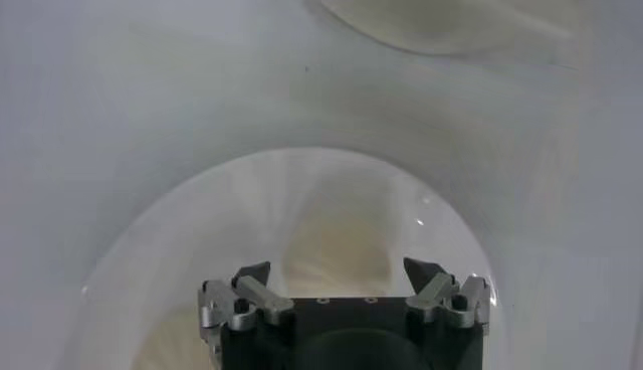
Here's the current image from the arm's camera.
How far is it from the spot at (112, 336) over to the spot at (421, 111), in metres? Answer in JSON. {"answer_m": 0.271}
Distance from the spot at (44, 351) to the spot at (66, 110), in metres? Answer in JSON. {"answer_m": 0.155}
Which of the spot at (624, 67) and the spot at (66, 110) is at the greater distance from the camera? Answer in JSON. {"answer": "spot at (624, 67)"}
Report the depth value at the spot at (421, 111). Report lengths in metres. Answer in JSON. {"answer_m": 0.268}
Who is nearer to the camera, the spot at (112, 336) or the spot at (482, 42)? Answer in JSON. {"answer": "spot at (112, 336)"}
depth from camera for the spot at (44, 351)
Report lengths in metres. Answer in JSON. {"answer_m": 0.210}
